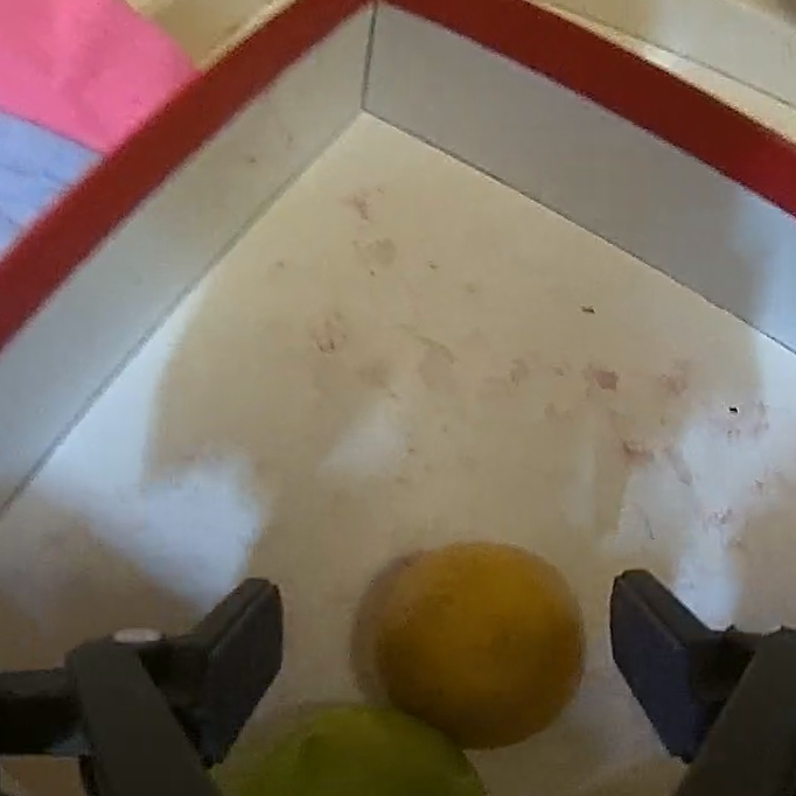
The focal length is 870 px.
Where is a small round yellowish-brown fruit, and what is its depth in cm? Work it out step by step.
Pixel: (474, 628)
Edges: (374, 645), (582, 645)
Span in the image = 582 - 374 = 208 px
Real span ≈ 4.2 cm
Depth = focal length * real span / span in the image = 870 * 4.2 / 208 = 17.6 cm
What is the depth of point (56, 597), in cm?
18.0
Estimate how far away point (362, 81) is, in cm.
25.5
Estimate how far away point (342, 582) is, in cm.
19.5
